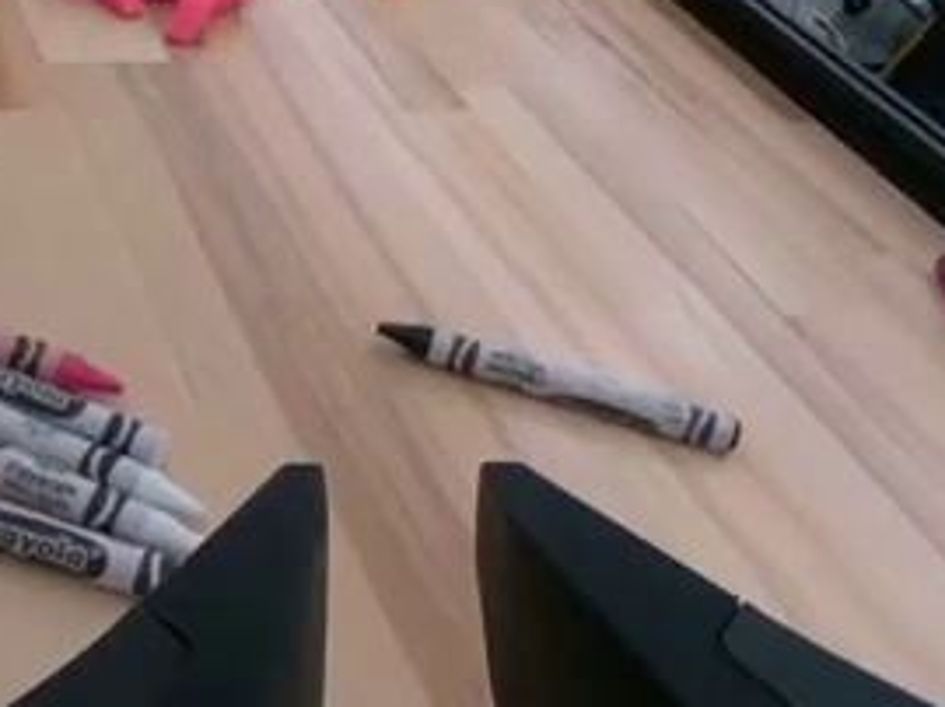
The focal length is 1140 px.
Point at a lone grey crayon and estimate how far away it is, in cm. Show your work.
Position in the image: (554, 386)
Endpoints: (378, 326), (739, 438)
Span in the image = √((739 − 378)² + (438 − 326)²) = 378 px
True span ≈ 9.2 cm
Depth = focal length × true span ÷ span in the image = 1140 × 9.2 ÷ 378 = 27.7 cm
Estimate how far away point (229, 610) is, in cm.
7.3
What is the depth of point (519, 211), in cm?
34.1
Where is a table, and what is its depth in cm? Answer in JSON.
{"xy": [663, 162], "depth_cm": 38.6}
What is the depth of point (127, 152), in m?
0.318
